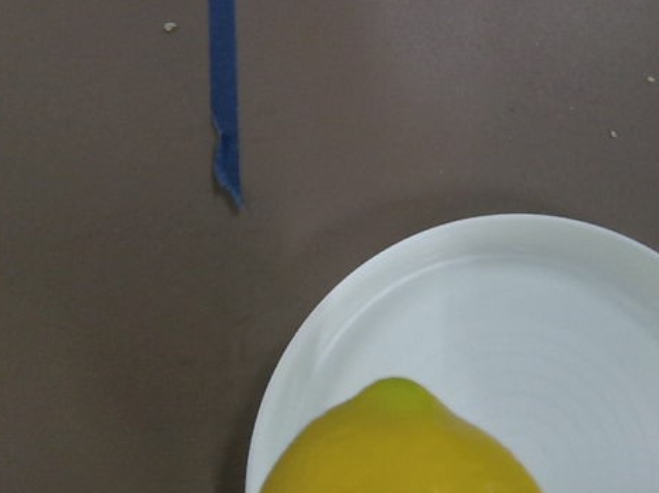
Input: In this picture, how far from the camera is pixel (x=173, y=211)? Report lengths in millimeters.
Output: Depth: 238 millimeters.
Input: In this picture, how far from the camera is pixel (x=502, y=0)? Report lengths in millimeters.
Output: Depth: 252 millimeters.
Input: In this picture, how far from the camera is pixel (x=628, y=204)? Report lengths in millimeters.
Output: Depth: 248 millimeters.
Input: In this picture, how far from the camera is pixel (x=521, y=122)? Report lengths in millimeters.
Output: Depth: 249 millimeters.
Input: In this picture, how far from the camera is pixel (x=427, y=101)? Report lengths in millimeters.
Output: Depth: 247 millimeters.
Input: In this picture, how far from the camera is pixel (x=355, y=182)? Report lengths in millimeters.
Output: Depth: 243 millimeters.
